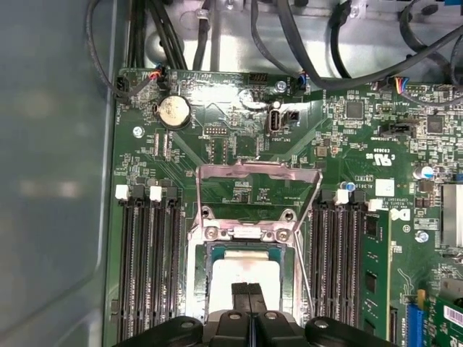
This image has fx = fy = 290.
Question: How far do you reckon the cpu at [242, 264] is from the green motherboard at [348, 167]? Answer in cm.
Answer: 9.7 centimeters

Question: How far off is the green motherboard at [348, 167] from whoever took this picture? Answer in cm.
Answer: 19.5 centimeters

Question: How wide should I open the fingers to get around the coin battery at [173, 113]? Answer in cm.
Answer: 2.2 centimeters

